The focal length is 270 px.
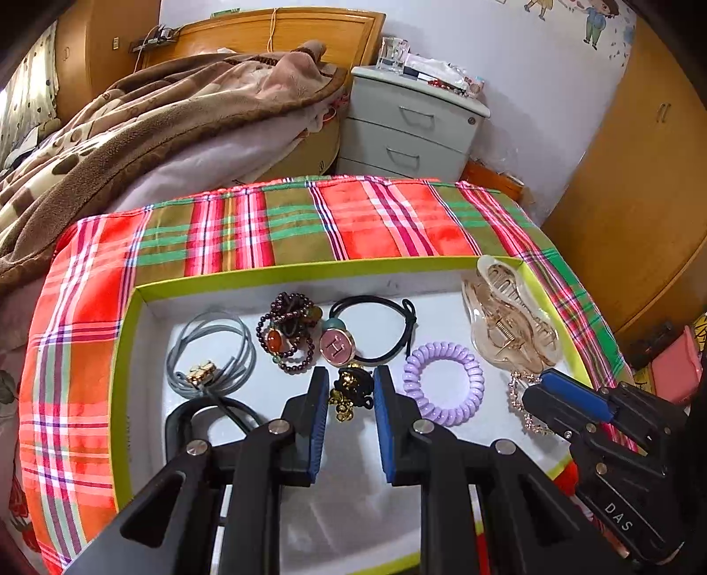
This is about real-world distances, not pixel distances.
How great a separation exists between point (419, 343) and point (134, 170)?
40.5 cm

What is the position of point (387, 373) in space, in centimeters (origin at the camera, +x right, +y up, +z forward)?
(1.6, -2.9, 11.1)

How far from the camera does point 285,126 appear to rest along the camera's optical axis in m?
0.456

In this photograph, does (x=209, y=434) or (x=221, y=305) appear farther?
(x=221, y=305)

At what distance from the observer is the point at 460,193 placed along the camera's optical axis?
0.957ft

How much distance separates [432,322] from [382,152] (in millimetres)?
724

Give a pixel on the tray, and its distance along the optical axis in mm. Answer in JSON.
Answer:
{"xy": [128, 319], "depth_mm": 108}

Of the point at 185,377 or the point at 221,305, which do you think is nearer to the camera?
the point at 185,377

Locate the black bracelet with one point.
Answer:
(185, 420)

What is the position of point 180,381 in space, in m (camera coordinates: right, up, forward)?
(-0.091, -0.041, 0.121)

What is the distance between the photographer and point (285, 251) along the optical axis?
0.605 feet

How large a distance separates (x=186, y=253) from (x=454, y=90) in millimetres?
832

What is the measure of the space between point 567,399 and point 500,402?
0.158 feet

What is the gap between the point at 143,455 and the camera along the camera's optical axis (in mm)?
88

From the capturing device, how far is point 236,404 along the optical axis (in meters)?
0.108

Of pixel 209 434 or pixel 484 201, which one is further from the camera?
pixel 484 201

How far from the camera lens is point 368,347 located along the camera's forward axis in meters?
0.155

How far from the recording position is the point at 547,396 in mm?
114

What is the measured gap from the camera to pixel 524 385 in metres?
0.145
